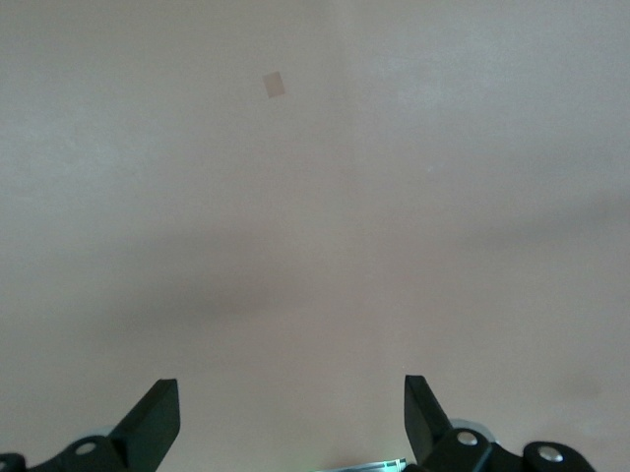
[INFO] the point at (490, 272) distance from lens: 58 centimeters
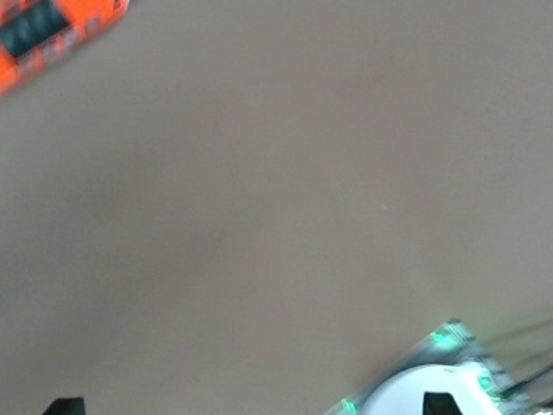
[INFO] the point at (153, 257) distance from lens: 52 centimeters
